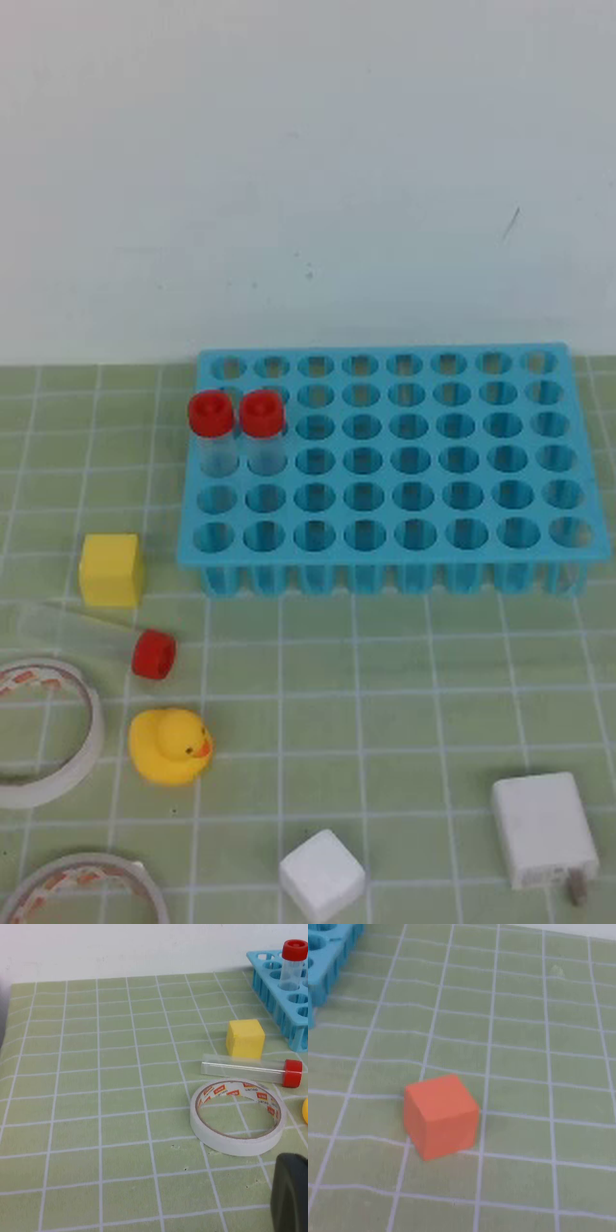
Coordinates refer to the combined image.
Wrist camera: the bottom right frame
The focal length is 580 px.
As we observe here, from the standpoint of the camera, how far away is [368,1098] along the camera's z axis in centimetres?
40.3

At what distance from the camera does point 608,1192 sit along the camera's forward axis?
359 millimetres

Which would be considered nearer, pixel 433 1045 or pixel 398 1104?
pixel 398 1104

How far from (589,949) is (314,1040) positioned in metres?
0.31

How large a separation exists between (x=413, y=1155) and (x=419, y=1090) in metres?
0.04

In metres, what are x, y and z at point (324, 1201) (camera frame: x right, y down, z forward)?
(-0.078, 0.071, 0.336)

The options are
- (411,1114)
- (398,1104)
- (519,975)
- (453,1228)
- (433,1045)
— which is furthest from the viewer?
(519,975)

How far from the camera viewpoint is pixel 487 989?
52.5 cm

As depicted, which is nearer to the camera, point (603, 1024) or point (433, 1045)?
point (433, 1045)

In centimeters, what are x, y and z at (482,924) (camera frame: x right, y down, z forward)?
(2.2, -16.4, 62.0)

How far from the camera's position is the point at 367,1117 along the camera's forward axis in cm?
39.0

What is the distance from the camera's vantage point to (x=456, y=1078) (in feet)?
1.21

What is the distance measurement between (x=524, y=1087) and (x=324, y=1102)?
0.467ft

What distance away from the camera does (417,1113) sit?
0.35m

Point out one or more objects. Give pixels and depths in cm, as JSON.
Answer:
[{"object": "orange cube", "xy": [441, 1116], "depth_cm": 34.5}]

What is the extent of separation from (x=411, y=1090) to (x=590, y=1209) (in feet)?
0.43

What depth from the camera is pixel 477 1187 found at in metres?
0.35

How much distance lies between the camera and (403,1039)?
1.501 ft
